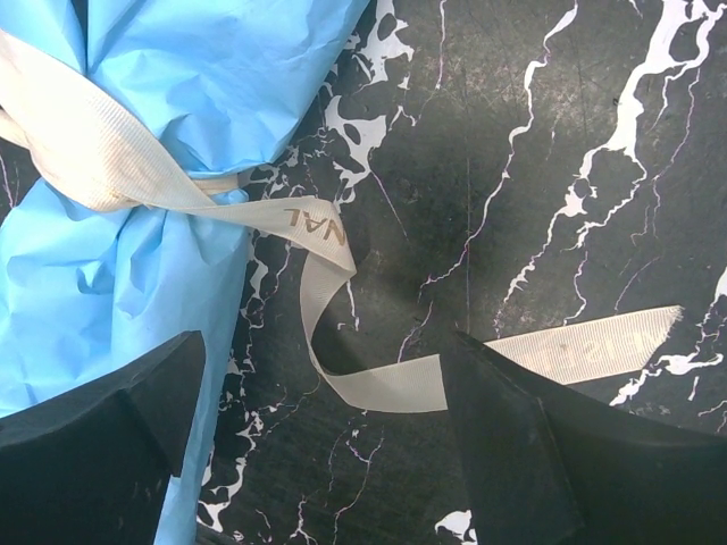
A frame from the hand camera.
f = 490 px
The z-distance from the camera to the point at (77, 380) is 18.8 centimetres.
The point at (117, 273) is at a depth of 16.8 centimetres.
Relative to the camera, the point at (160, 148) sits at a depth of 15.9 centimetres.
